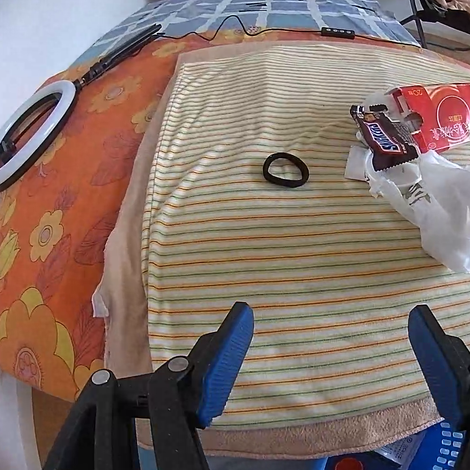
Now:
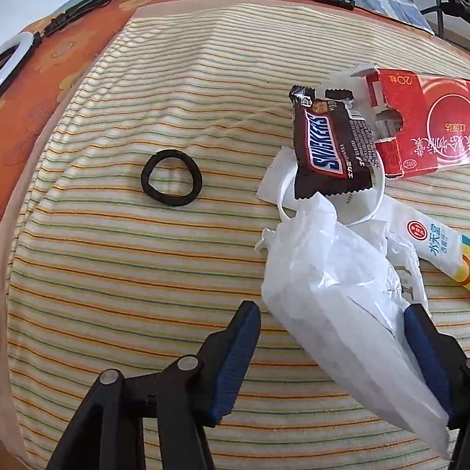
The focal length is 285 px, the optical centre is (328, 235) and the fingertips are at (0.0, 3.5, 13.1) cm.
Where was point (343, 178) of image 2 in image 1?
[402, 154]
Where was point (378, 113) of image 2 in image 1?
[405, 116]
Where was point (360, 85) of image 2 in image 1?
[390, 100]
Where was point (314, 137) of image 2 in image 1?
[375, 135]
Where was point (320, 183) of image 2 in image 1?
[387, 160]
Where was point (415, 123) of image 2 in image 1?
[430, 119]
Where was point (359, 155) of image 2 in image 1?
[406, 141]
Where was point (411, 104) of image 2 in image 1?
[424, 107]
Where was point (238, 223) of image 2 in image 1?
[339, 193]
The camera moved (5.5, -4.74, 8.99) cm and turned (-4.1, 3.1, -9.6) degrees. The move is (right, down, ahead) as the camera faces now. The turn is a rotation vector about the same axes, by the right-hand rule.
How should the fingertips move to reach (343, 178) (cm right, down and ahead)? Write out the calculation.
Same point in image 1: (402, 154)
Lens distortion: too large to triangulate
Depth ≈ 14.2 cm
Right of the camera = (x - centre x) × depth / focal length = (343 - 328) × 14.2 / 285 = 0.7 cm
Down from the camera = (y - centre y) × depth / focal length = (178 - 235) × 14.2 / 285 = -2.8 cm
Offset = (right, down, depth) - fingertips = (0.7, -2.8, 14.2) - (0.0, 3.5, 13.1) = (0.7, -6.3, 1.1) cm
Between the fingers? no
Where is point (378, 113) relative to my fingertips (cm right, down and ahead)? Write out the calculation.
Same point in image 1: (405, 116)
Lens distortion: too large to triangulate
Depth ≈ 17.8 cm
Right of the camera ≈ 3.4 cm
Down from the camera ≈ -8.3 cm
Offset = (right, down, depth) - fingertips = (3.4, -8.3, 17.8) - (0.0, 3.5, 13.1) = (3.4, -11.8, 4.7) cm
Between the fingers? no
